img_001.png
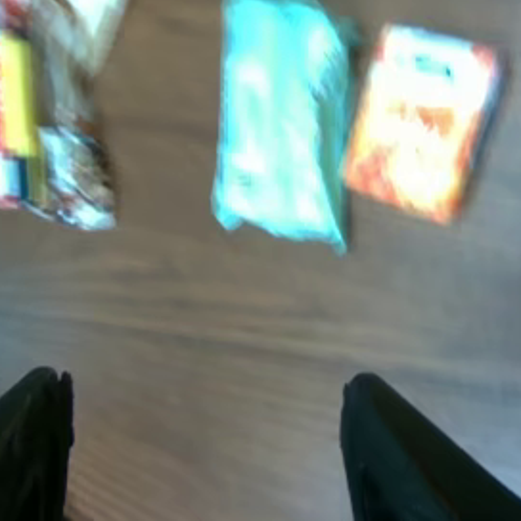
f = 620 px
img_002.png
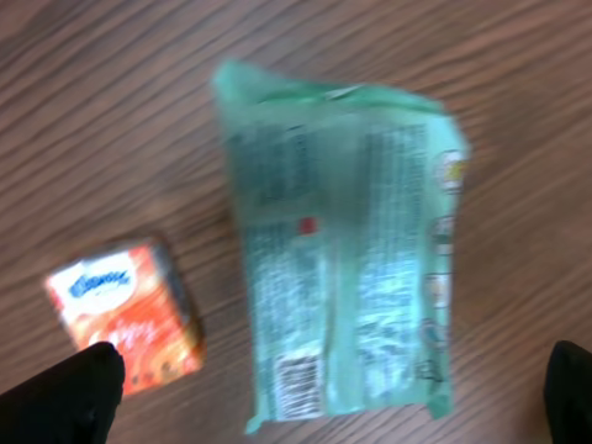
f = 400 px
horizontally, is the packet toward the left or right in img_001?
right
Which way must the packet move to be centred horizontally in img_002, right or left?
right
